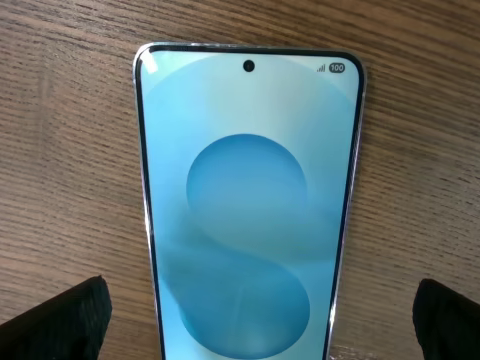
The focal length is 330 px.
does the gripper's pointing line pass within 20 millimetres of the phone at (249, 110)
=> no
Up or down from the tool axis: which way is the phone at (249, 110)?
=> up
